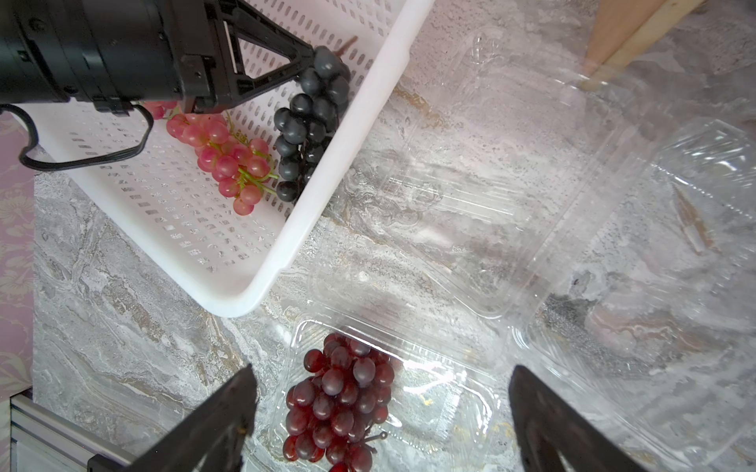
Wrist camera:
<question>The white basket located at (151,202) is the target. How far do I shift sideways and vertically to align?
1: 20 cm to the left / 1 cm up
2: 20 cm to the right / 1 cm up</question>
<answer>1: 20 cm to the left / 1 cm up</answer>
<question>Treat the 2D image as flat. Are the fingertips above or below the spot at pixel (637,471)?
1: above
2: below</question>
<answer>1: above</answer>
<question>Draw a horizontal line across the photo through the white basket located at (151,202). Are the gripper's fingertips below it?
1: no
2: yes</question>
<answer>2: yes</answer>
